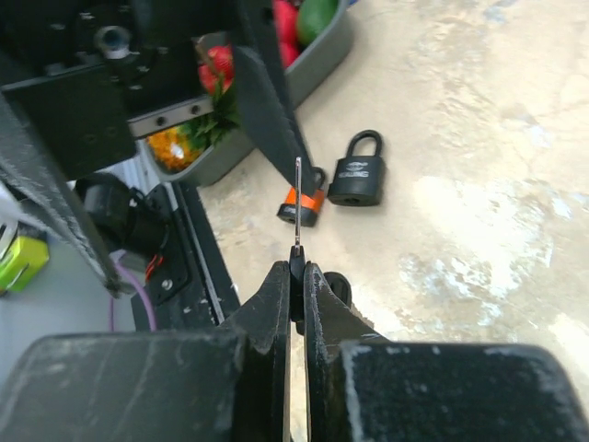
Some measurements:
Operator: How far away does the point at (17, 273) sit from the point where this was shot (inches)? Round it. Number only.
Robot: 27
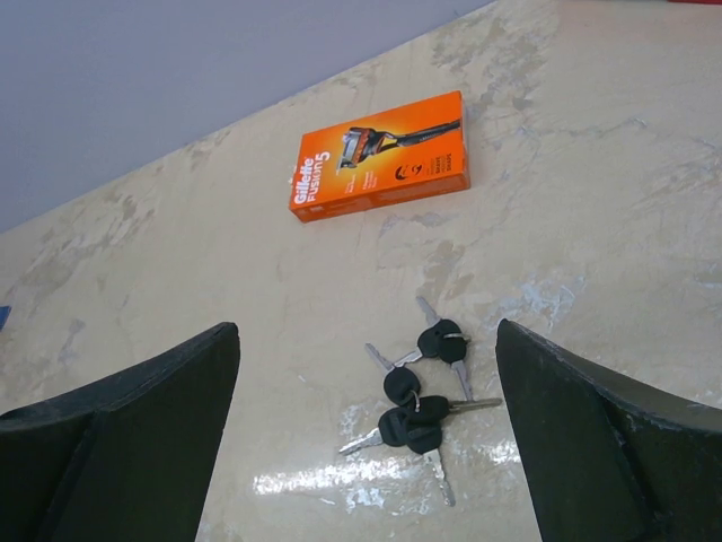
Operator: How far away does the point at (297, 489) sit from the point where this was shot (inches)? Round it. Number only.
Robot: 13
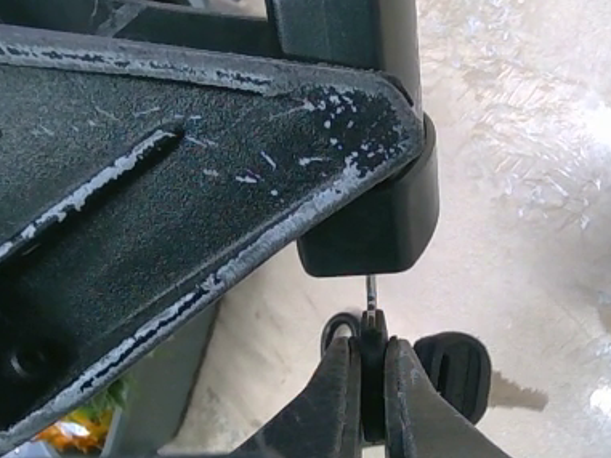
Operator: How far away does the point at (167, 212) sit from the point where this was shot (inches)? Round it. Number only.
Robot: 4
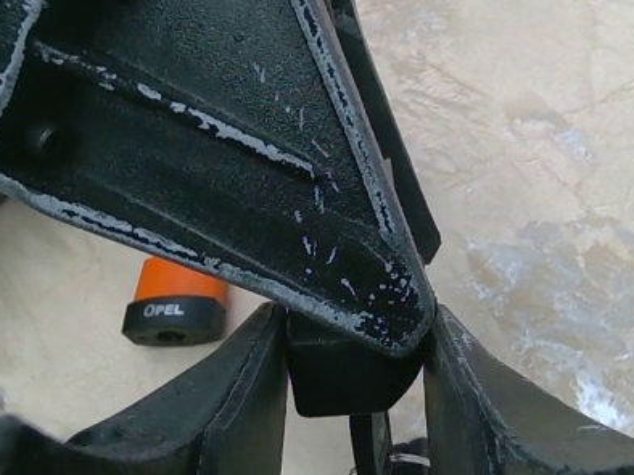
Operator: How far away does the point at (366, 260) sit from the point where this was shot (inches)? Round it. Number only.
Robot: 4
